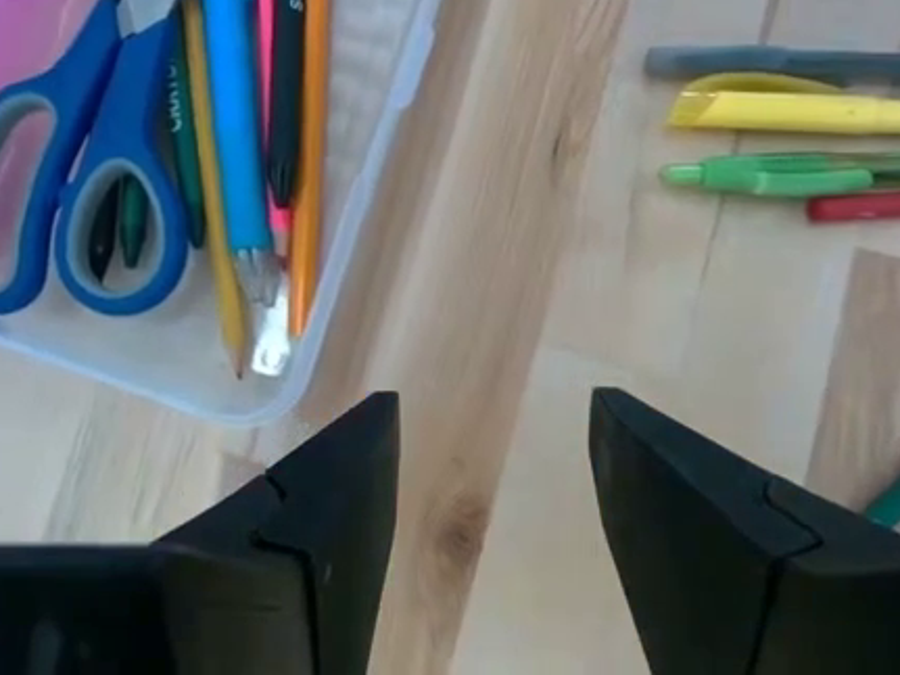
Operator: To center the orange pencil at (312,174) on the gripper's axis, what sideways and vertical motion is required, in cm?
Robot: 4.9 cm left, then 2.2 cm up
Operator: What distance separates the orange pencil at (312,174) from the camera, in cm?
Robot: 20.9 cm
Operator: Work out whether, in its camera frame, the gripper shifts up or down to point straight at the blue pen at (239,99).
Robot: up
Operator: Please say whether the blue pen at (239,99) lies to the right of the robot's hand.
Robot: no
Operator: Work out where to send the fingers, relative to themselves, to reach the black pen at (289,49). I need it in cm.
Robot: 5.6 cm left, then 5.9 cm up, then 12.5 cm forward
Operator: What's the depth of the blue pen at (239,99) in this frame, in cm?
Robot: 20.7 cm
